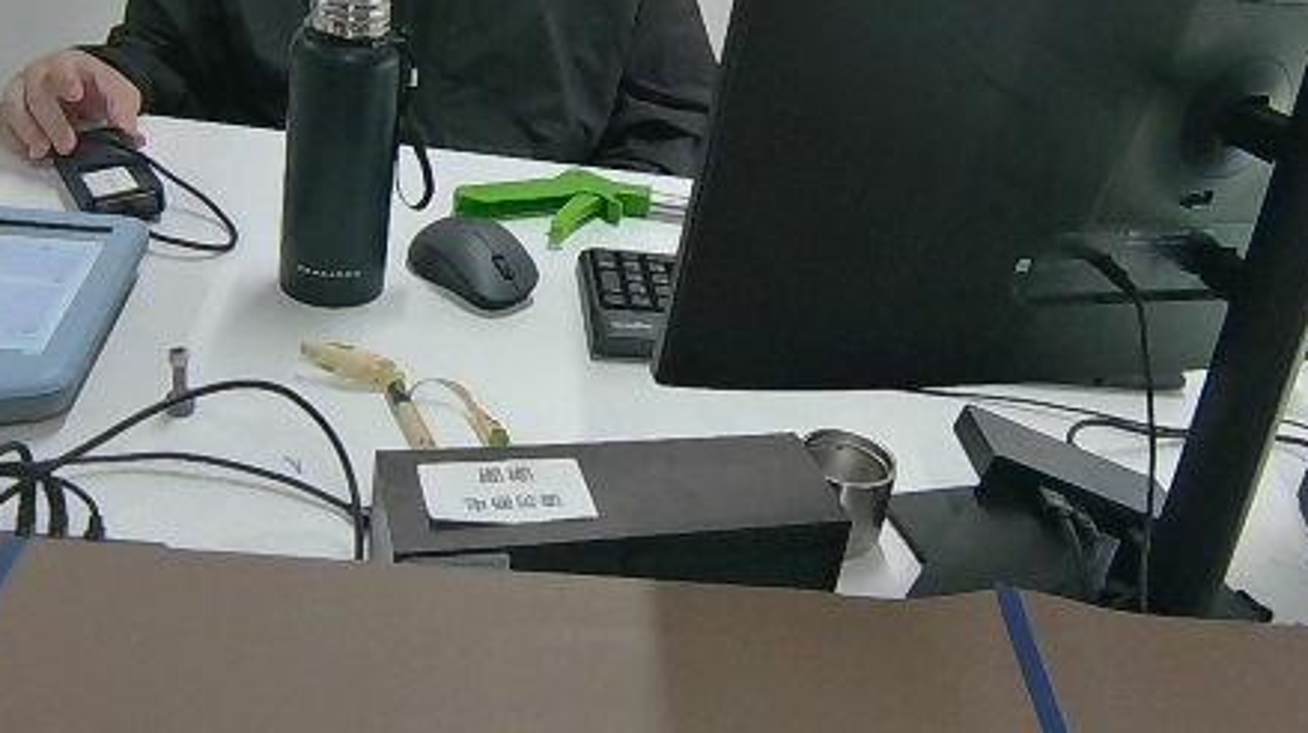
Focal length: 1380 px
the mouse, width
Measure in inches.
~2.3 in
Distance of the mouse from the lens? Measure in inches.
~38.3 in
For the log: distance between the dark flask at (347, 64) and the black keyboard at (624, 284)? Measure in inches.
~10.0 in
Okay, and how long is the mouse? Measure in inches.
~3.5 in
What distance separates the black keyboard from the camera? Measure in inches.
~39.1 in
